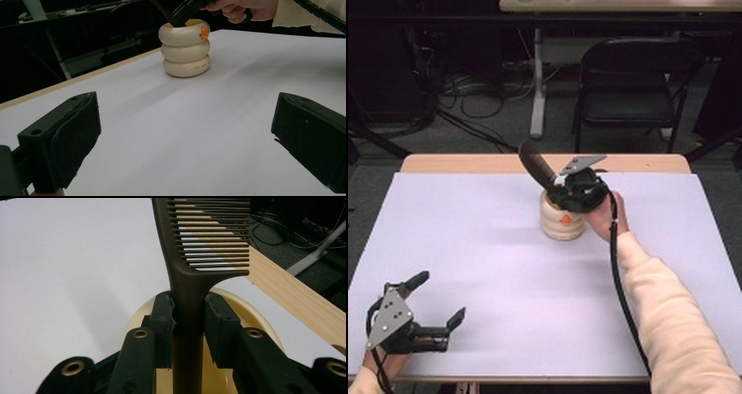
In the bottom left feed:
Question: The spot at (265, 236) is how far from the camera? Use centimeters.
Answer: 146.9

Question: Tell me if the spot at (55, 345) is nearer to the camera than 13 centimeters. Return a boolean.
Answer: False

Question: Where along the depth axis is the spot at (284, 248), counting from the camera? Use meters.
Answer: 1.392

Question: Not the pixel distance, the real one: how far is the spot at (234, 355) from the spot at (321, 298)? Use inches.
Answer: 11.5

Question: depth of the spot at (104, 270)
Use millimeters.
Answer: 256

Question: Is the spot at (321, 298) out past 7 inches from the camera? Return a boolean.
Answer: True

